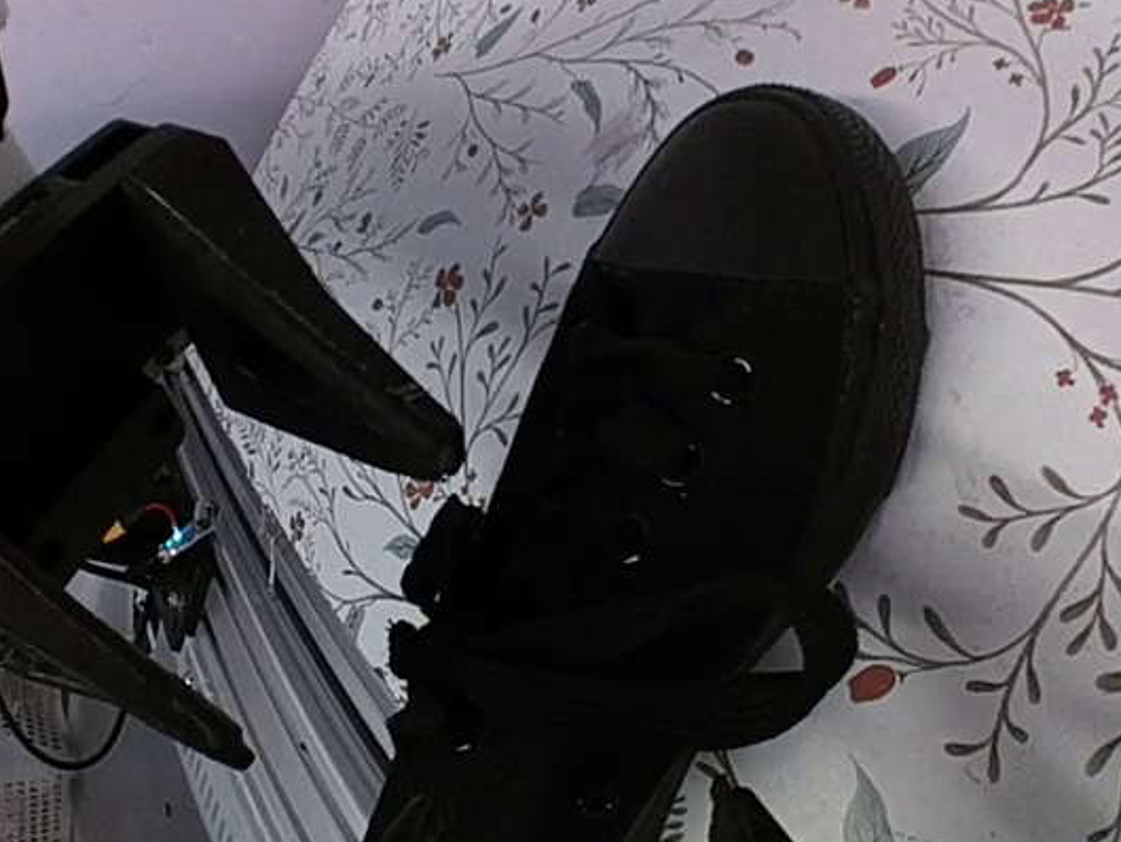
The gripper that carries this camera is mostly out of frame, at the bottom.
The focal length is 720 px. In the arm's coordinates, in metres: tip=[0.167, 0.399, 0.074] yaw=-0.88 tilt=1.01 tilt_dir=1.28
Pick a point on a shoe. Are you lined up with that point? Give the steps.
Shoe: at (718, 417)
Where the gripper would land if lowered straight down: (789, 771)
Gap right in the picture: about 0.015 m (measured in the arm's xy plane; from this camera angle, the point appears left of the landing spot)
Gap up in the picture: about 0.063 m
Picture right, in the arm's axes = (cos(yaw), sin(yaw)) = (cos(-0.88), sin(-0.88)) = (0.637, -0.771)
Picture up, in the arm's axes = (-sin(yaw), cos(yaw)) = (0.771, 0.637)
Move = gap right * picture right + gap up * picture up = 0.015 * (0.637, -0.771) + 0.063 * (0.771, 0.637) = (0.058, 0.029) m
Goal = tip + move = (0.167, 0.399) + (0.058, 0.029) = (0.225, 0.428) m
Distance to move = sqrt(0.058^2 + 0.029^2) = 0.065 m
Lined up (within 0.02 m)? 0.065 >= 0.02, so no
